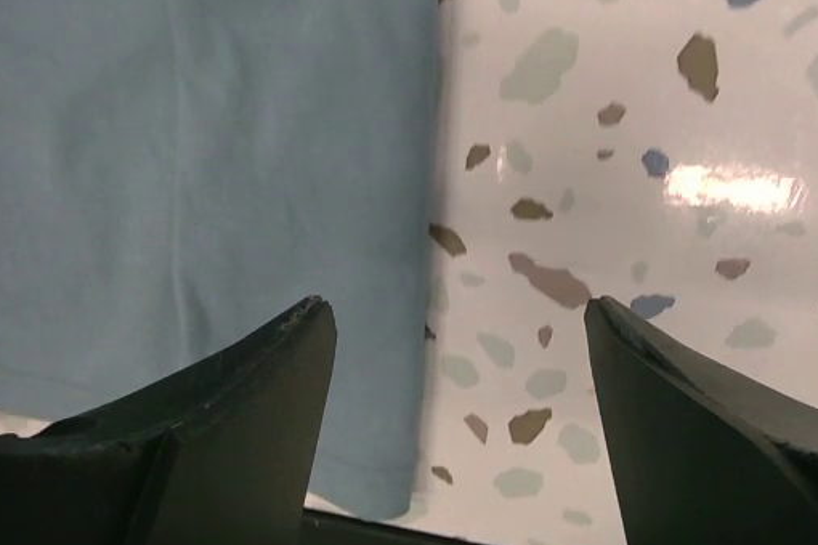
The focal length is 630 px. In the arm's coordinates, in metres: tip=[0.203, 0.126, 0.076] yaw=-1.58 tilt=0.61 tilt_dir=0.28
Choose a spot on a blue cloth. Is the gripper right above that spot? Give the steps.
Blue cloth: at (188, 23)
Spot straight below the gripper: (497, 230)
Offset right in the picture ~ -0.104 m
Offset up in the picture ~ 0.066 m
Picture right, in the arm's axes = (cos(yaw), sin(yaw)) = (cos(-1.58), sin(-1.58)) = (-0.009, -1.000)
Picture up, in the arm's axes = (-sin(yaw), cos(yaw)) = (1.000, -0.009)
Move = offset right * picture right + offset up * picture up = -0.104 * (-0.009, -1.000) + 0.066 * (1.000, -0.009) = (0.067, 0.103) m
New position = tip + move = (0.203, 0.126) + (0.067, 0.103) = (0.270, 0.229) m
Distance to move = sqrt(0.067**2 + 0.103**2) = 0.123 m
Lined up (within 0.02 m)? 0.123 >= 0.02, so no
